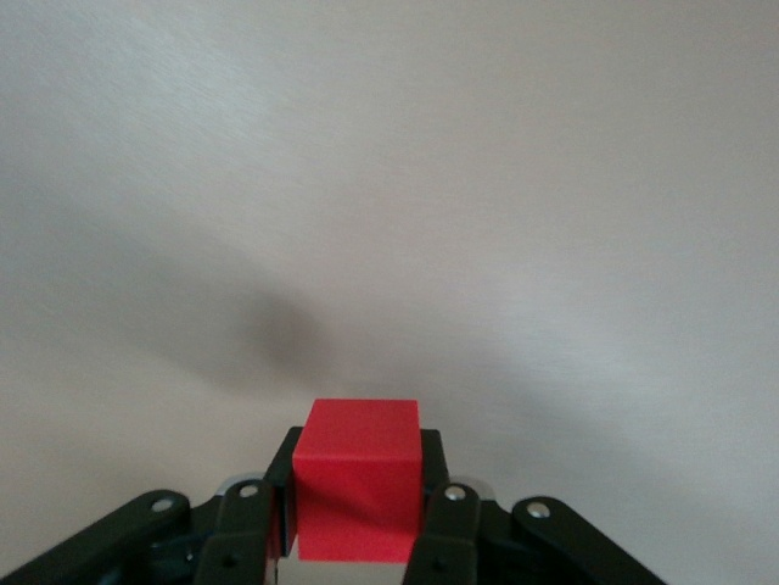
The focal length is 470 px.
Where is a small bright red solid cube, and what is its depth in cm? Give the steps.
Location: (356, 482)
Edges: (356, 561), (359, 399)
Size in the image = sqrt((359 - 356)^2 + (561 - 399)^2) = 162 px
Real size: about 4.8 cm
Distance from the camera = focal length * real size / size in the image = 470 * 4.8 / 162 = 13.9 cm
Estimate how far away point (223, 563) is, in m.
0.09
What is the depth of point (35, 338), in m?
0.18
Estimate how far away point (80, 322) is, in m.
0.18
